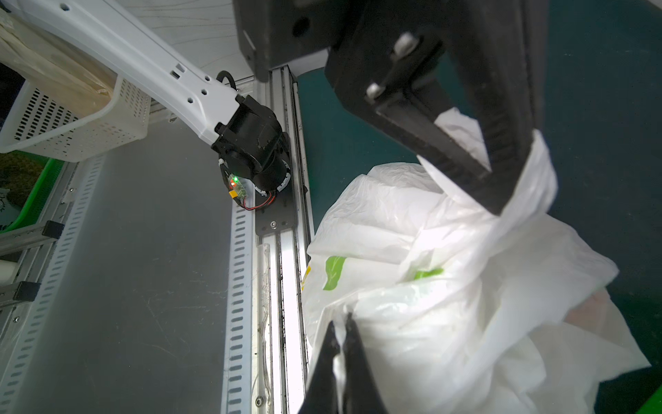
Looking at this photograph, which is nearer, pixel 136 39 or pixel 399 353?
pixel 399 353

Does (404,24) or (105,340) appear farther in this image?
(105,340)

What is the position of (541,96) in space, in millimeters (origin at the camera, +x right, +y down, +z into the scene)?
(55, -27, 63)

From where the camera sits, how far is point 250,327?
33.4cm

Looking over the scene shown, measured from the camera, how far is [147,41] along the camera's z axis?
0.237 meters

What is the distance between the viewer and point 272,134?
1.018 feet

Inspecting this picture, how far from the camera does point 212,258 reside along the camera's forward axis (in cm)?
39.3

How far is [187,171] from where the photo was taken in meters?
0.493

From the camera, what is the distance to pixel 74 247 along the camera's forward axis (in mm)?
460

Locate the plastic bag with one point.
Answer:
(447,287)

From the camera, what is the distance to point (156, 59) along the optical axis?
24.0 centimetres

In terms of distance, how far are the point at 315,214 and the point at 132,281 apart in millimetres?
337

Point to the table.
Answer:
[357, 144]

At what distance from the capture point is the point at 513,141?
62 millimetres

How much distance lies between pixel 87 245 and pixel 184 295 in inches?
10.49

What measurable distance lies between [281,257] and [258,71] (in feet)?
1.059

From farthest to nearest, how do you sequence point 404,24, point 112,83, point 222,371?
1. point 112,83
2. point 222,371
3. point 404,24

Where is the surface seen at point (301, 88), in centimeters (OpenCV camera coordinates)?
(-8.8, -25.6, 55.6)

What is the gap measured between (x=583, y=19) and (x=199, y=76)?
2.414ft
